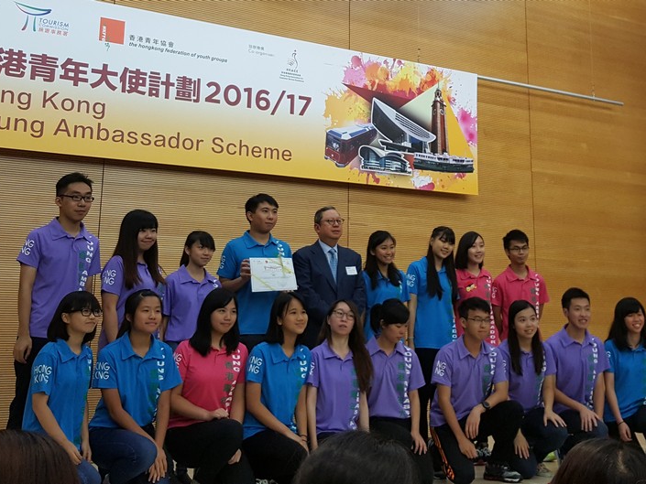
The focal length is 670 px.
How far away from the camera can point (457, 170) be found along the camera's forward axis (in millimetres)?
5745

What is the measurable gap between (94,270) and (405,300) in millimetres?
1840

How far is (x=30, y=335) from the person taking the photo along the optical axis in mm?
3054

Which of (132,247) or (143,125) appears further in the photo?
(143,125)

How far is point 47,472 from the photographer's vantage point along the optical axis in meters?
0.88

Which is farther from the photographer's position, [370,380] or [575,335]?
[575,335]

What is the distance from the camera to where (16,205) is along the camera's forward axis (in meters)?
4.33

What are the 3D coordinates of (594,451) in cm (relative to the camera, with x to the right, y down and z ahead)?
(43, 33, 107)

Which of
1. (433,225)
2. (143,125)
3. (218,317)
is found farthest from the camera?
(433,225)

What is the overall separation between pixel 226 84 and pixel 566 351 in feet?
9.61

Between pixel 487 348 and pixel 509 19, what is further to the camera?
pixel 509 19

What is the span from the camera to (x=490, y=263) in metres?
5.88

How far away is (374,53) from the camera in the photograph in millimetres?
5624

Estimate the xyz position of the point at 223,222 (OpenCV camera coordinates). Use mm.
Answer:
(-743, -143, 4954)

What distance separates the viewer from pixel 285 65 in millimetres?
5089

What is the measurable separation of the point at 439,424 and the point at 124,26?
3.30 metres

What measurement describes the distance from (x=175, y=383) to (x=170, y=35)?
109 inches

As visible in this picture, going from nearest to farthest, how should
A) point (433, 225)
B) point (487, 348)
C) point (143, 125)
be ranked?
point (487, 348)
point (143, 125)
point (433, 225)

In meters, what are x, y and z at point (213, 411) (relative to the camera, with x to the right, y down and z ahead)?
(-0.50, 0.77, 3.04)

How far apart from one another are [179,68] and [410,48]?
6.99 feet

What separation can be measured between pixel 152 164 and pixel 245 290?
1514 mm

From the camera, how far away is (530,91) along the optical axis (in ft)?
20.7

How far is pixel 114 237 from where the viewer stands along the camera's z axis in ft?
15.2
